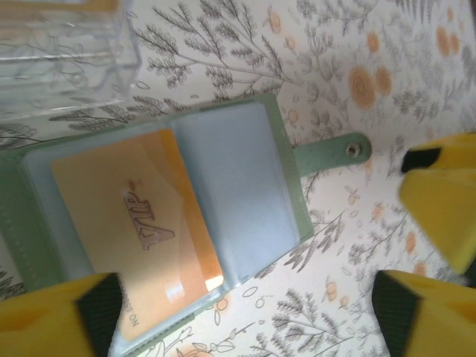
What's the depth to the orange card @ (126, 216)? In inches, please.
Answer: Roughly 5.2 in
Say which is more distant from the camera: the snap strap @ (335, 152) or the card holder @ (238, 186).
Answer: The snap strap
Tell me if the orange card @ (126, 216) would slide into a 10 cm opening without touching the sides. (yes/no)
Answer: Yes
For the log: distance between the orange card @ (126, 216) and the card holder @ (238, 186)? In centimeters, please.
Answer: Roughly 6.3 cm
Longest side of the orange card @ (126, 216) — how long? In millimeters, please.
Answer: Roughly 87 mm
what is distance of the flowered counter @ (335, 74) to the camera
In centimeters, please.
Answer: Roughly 24.1 cm
